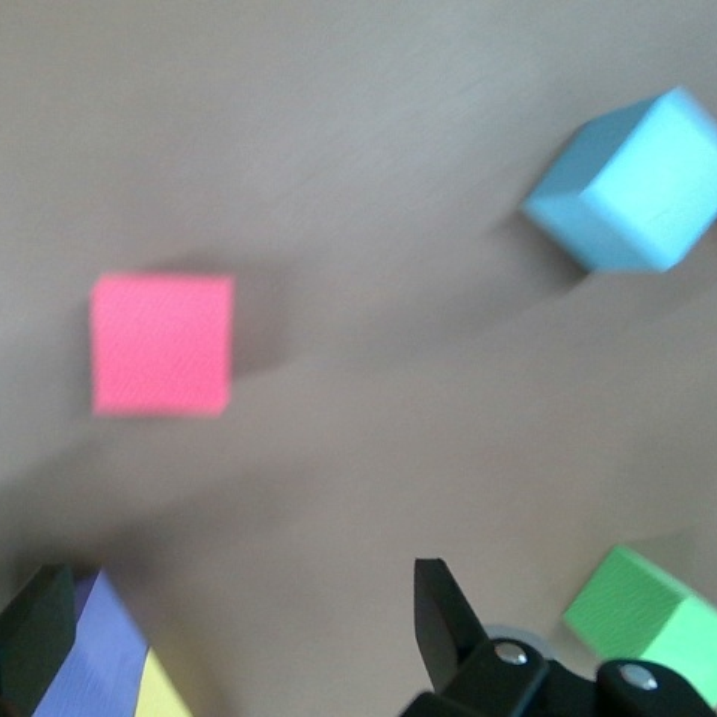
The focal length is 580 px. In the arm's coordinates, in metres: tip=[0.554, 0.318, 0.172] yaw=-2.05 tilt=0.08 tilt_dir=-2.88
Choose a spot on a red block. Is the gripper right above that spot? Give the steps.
Red block: at (162, 327)
Spot straight below the gripper: (244, 412)
Error right in the image ≈ -0.036 m
Error up in the image ≈ 0.057 m
Image right, in the arm's axes = (cos(yaw), sin(yaw)) = (cos(-2.05), sin(-2.05)) = (-0.461, -0.887)
Image up, in the arm's axes = (-sin(yaw), cos(yaw)) = (0.887, -0.461)
Move = error right · image right + error up · image up = -0.036 · (-0.461, -0.887) + 0.057 · (0.887, -0.461) = (0.067, 0.006) m
New position = tip + move = (0.554, 0.318) + (0.067, 0.006) = (0.621, 0.324) m
Distance to move = √(0.067² + 0.006²) = 0.067 m
Lined up (within 0.02 m)? 0.067 ≥ 0.02, so no
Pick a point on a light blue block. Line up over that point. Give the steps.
Light blue block: at (649, 172)
Spot straight below the gripper: (244, 412)
Error right in the image ≈ 0.196 m
Error up in the image ≈ 0.126 m
Image right, in the arm's axes = (cos(yaw), sin(yaw)) = (cos(-2.05), sin(-2.05)) = (-0.461, -0.887)
Image up, in the arm's axes = (-sin(yaw), cos(yaw)) = (0.887, -0.461)
Move = error right · image right + error up · image up = 0.196 · (-0.461, -0.887) + 0.126 · (0.887, -0.461) = (0.021, -0.232) m
New position = tip + move = (0.554, 0.318) + (0.021, -0.232) = (0.575, 0.086) m
Distance to move = √(0.021² + (-0.232)²) = 0.233 m
Lined up before moving (within 0.02 m)? 0.233 ≥ 0.02, so no
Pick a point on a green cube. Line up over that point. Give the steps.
Green cube: at (632, 613)
Spot straight below the gripper: (244, 412)
Error right in the image ≈ 0.227 m
Error up in the image ≈ -0.122 m
Image right, in the arm's axes = (cos(yaw), sin(yaw)) = (cos(-2.05), sin(-2.05)) = (-0.461, -0.887)
Image up, in the arm's axes = (-sin(yaw), cos(yaw)) = (0.887, -0.461)
Move = error right · image right + error up · image up = 0.227 · (-0.461, -0.887) + (-0.122) · (0.887, -0.461) = (-0.213, -0.145) m
New position = tip + move = (0.554, 0.318) + (-0.213, -0.145) = (0.341, 0.173) m
Distance to move = √((-0.213)² + (-0.145)²) = 0.258 m
Lined up before moving (within 0.02 m)? 0.258 ≥ 0.02, so no
